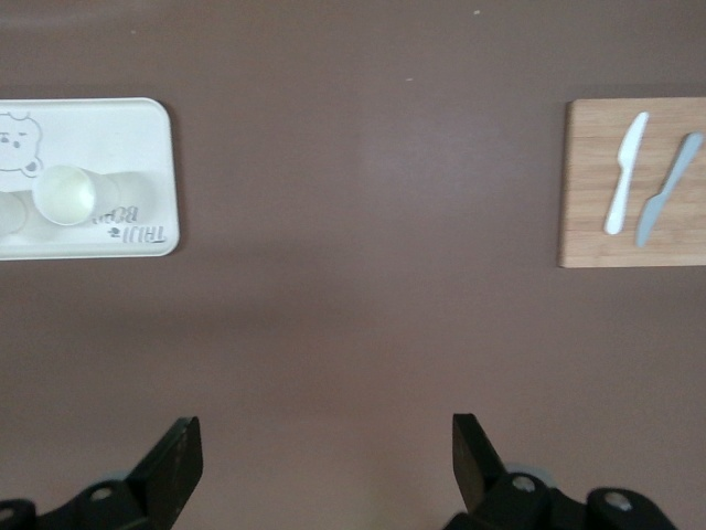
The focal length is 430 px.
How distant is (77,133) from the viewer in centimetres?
59.7

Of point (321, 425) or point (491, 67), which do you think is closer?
point (491, 67)

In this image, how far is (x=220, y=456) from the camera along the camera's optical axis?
68.1 centimetres

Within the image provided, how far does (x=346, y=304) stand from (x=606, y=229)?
1.296ft

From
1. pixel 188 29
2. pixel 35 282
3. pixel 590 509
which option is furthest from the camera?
pixel 35 282

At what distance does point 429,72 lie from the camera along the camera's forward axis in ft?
1.943

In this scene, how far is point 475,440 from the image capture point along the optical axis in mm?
127

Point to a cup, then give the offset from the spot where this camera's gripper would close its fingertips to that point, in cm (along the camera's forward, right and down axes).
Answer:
(63, 194), offset (38.9, -37.1, -15.4)

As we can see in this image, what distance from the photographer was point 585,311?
650 millimetres

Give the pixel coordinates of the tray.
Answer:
[128,144]

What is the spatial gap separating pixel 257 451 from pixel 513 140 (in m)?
0.614

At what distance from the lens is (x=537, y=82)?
0.596 m

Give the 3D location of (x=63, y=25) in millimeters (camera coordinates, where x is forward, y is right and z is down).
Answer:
(576, -398, -328)

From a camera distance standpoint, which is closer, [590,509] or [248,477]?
[590,509]

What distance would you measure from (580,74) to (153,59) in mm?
596

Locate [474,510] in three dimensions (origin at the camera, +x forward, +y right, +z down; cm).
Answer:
(9.4, 2.7, 5.4)

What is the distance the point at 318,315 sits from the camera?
646 millimetres

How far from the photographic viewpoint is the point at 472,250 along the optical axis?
633 mm

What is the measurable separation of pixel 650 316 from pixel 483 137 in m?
0.379
